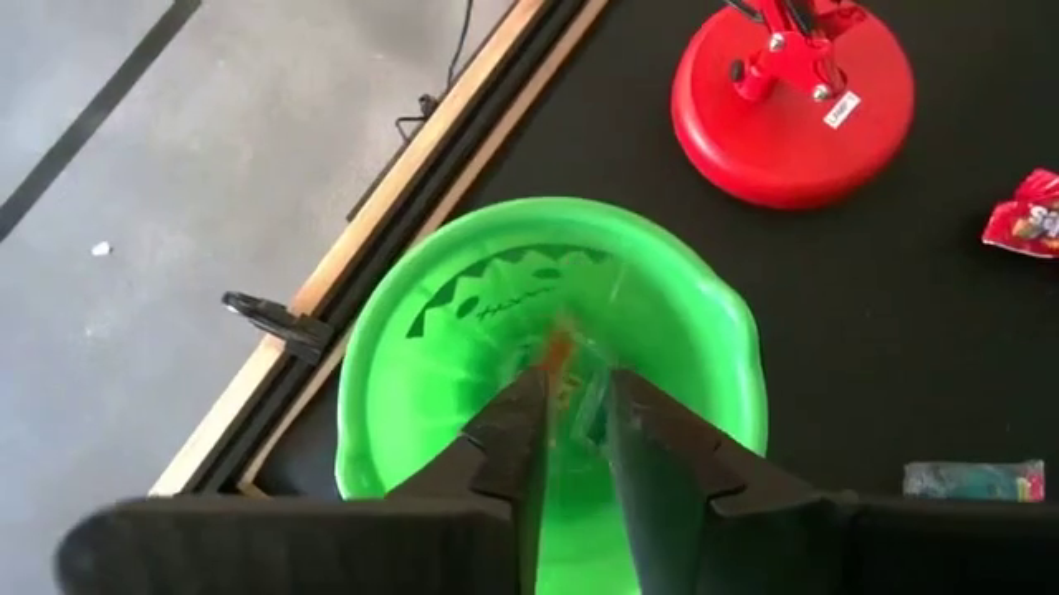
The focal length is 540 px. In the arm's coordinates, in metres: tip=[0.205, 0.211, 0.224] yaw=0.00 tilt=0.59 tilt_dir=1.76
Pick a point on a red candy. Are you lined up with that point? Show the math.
Red candy: at (1023, 222)
Where the gripper would land: (597, 418)
Gap right in the image ≈ 0.257 m
Gap up in the image ≈ 0.112 m
Image right, in the arm's axes = (cos(yaw), sin(yaw)) = (cos(0.00), sin(0.00)) = (1.000, 0.000)
Image up, in the arm's axes = (-sin(yaw), cos(yaw)) = (0.000, 1.000)
Move = gap right × image right + gap up × image up = 0.257 × (1.000, 0.000) + 0.112 × (0.000, 1.000) = (0.257, 0.112) m
Goal = tip + move = (0.205, 0.211) + (0.257, 0.112) = (0.462, 0.323) m
Length of the move = √(0.257² + 0.112²) = 0.280 m
Lined up (within 0.02 m)? 0.280 ≥ 0.02, so no
